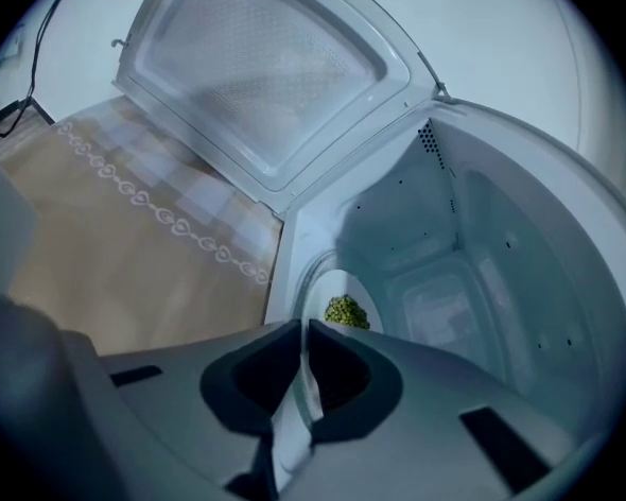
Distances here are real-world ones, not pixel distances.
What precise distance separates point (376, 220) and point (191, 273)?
232 millimetres

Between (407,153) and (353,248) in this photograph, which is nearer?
(407,153)

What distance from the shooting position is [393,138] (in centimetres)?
12.6

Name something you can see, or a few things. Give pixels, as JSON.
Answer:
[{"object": "white plate", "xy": [326, 284]}]

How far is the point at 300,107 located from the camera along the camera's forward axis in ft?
0.408

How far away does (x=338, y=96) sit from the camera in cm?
11.3

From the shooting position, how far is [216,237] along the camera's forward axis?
14.6 cm

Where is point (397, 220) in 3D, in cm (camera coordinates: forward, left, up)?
(22.0, -12.4, 4.4)

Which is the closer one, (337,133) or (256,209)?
(337,133)

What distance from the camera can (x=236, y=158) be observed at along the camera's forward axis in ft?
0.522

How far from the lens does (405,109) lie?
0.349ft

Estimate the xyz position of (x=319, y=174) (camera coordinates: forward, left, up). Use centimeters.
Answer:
(16.7, -0.8, 8.4)

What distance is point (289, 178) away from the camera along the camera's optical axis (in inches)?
6.86

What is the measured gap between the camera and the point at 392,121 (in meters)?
0.117

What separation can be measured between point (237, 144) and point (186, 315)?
0.591 ft

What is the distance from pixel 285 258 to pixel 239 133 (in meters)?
0.150

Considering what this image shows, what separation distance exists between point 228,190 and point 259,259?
0.094 metres

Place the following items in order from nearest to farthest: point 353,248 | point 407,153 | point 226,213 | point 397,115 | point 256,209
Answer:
point 397,115 → point 407,153 → point 226,213 → point 256,209 → point 353,248
